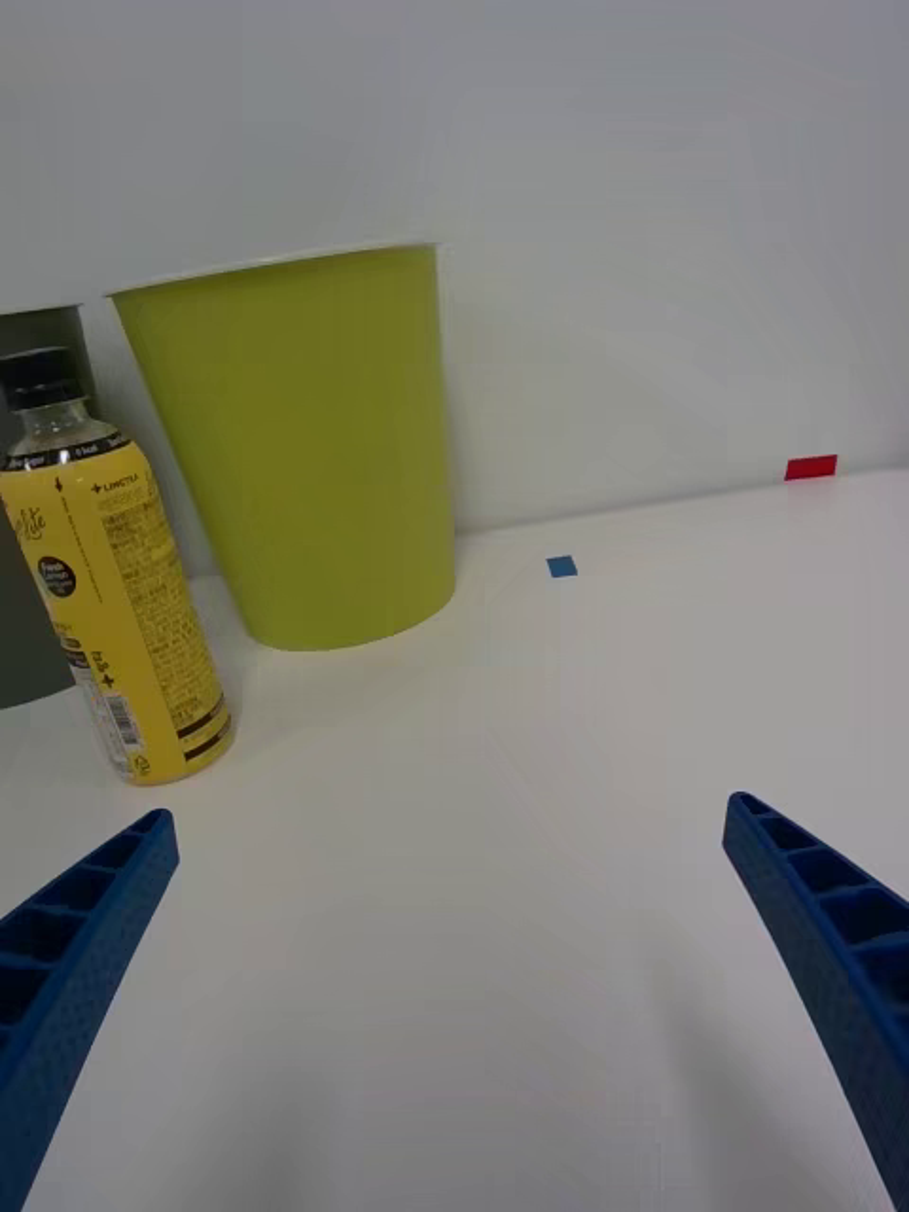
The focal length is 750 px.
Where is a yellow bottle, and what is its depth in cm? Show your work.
Position in the image: (125, 606)
Endpoints: (38, 589), (174, 535)
Apparent size = √((174 - 38)² + (589 - 535)²) = 146 px
Actual size ≈ 6.3 cm
Depth = focal length × actual size / apparent size = 750 × 6.3 / 146 = 32.4 cm
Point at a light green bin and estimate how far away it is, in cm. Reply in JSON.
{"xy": [313, 455], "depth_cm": 41.8}
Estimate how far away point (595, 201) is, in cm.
53.4
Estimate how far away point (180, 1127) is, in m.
0.215
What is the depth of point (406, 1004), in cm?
24.1
